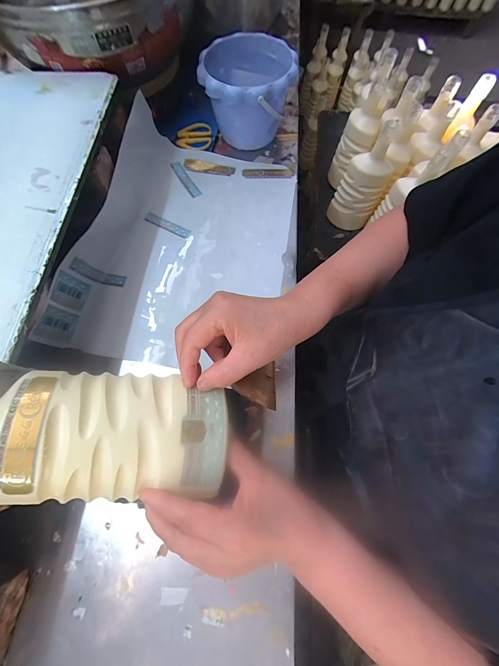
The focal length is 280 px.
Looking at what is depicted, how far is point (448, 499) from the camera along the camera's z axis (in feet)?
0.640

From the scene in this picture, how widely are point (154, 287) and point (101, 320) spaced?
89 millimetres

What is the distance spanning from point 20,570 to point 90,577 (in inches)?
2.99

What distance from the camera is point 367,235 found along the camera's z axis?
323 mm

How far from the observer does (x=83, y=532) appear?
32.5 centimetres

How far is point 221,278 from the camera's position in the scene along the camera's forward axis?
43.4 centimetres

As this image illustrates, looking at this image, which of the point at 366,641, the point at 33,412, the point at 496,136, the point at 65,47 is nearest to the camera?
the point at 33,412

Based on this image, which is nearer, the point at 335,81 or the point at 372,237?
the point at 372,237

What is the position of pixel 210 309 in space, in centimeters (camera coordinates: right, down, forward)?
(-3.3, -2.0, 24.0)

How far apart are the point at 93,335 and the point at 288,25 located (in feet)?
2.799

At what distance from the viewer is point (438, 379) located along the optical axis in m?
0.201

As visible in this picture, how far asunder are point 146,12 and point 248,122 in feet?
0.595

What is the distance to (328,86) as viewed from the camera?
137.1 centimetres

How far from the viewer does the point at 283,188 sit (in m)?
0.501

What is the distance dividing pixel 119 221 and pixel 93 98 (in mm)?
151

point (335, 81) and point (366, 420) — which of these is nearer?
point (366, 420)

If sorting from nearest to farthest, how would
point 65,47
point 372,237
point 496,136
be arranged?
point 372,237, point 65,47, point 496,136

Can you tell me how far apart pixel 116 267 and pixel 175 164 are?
22.5 cm

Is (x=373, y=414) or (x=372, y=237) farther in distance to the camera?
(x=372, y=237)

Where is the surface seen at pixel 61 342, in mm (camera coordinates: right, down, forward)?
(-258, 13, 390)

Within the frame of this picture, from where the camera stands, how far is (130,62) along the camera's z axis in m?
0.400

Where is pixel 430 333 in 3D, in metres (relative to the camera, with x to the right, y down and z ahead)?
(0.135, 0.000, 0.211)

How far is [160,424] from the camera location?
0.233 meters
